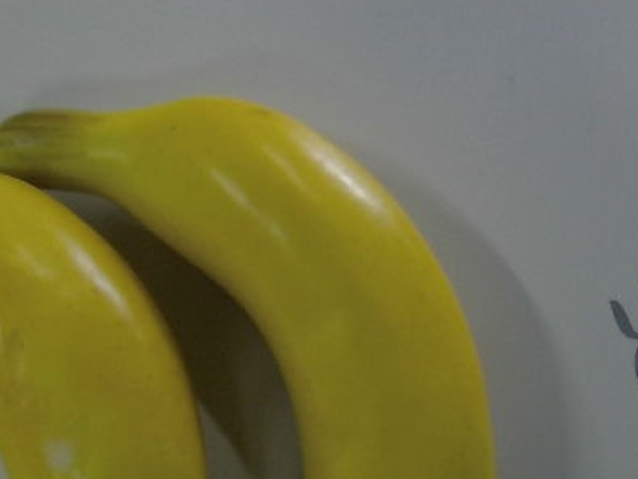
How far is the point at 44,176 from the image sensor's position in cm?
16.1

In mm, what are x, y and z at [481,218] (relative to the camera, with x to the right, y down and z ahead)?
(41, -5, 190)

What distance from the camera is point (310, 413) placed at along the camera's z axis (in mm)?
142

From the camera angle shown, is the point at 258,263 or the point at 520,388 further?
the point at 520,388

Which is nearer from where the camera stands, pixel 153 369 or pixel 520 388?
pixel 153 369

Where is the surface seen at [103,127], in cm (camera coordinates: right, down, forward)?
(-4.3, -2.2, 15.7)

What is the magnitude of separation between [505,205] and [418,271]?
55 millimetres

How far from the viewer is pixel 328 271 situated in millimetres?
144

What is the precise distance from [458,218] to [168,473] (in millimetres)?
95

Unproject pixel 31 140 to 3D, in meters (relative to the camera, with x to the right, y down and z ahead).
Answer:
(-0.058, -0.020, 0.159)

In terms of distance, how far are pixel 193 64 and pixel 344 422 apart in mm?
95

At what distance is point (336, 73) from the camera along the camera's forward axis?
0.190m

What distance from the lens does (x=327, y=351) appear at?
5.56 inches

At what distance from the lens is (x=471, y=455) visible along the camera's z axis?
139 mm

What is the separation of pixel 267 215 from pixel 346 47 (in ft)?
0.211

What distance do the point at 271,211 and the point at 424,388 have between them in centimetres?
4.4

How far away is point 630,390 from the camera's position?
18.9 cm

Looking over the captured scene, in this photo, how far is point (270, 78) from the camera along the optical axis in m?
0.187

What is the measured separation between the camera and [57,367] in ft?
0.445

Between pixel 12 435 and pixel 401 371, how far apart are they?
0.071 metres

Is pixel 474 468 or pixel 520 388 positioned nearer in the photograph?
pixel 474 468
